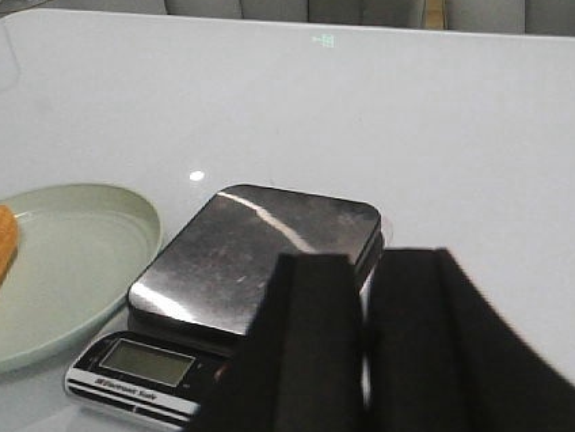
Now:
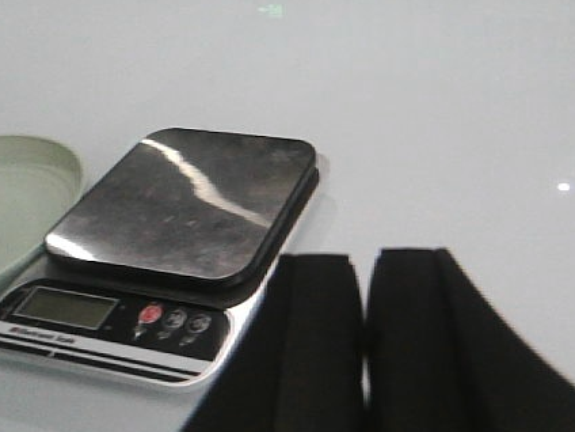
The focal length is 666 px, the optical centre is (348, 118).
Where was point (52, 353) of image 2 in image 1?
[134, 408]
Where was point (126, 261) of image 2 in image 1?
[202, 320]
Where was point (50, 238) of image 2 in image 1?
[133, 290]
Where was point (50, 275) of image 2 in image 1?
[132, 328]
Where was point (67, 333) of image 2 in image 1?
[148, 388]
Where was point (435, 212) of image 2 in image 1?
[496, 281]
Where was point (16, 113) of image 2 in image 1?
[96, 159]
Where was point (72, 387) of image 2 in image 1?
out of view
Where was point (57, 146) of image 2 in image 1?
[136, 196]
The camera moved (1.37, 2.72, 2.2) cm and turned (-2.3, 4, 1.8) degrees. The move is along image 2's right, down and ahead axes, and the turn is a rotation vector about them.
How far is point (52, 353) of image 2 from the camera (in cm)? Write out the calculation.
In image 1: (134, 408)
Lens distortion: small
Without the rotation = (134, 408) rotated by (2.3, -4, -1.8) degrees = (95, 391)
Shift in x = 95 - 52 = 43 px
Pixels from centre = 95 - 348 = -253 px
Depth = (focal length × move right - pixels from centre × move ahead) / shift = (666 × 1.37 - (-253) × 2.2) / 43 = (912.42 - (-556.6)) / 43 = 1469.02 / 43 = 34.2 cm
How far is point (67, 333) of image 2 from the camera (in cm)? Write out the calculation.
In image 1: (148, 388)
Lens distortion: small
Without the rotation = (148, 388) rotated by (2.3, -4, -1.8) degrees = (108, 370)
Shift in x = 108 - 67 = 41 px
Pixels from centre = 108 - 348 = -240 px
Depth = (focal length × move right - pixels from centre × move ahead) / shift = (666 × 1.37 - (-240) × 2.2) / 41 = (912.42 - (-528)) / 41 = 1440.42 / 41 = 35.1 cm
